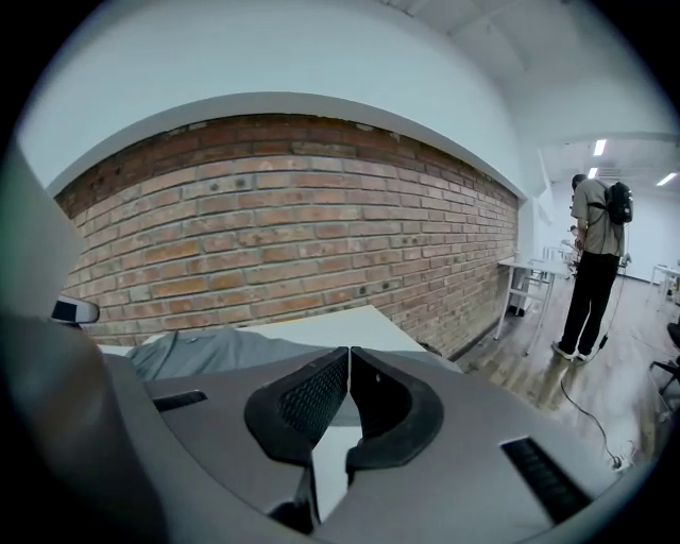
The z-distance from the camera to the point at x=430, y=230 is 71.3 cm.
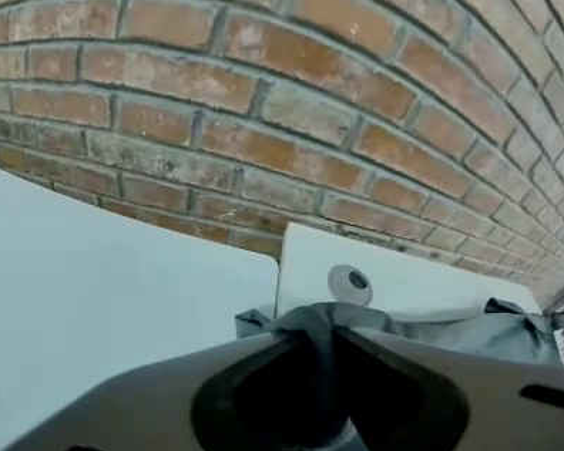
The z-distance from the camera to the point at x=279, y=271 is 26.1 cm.
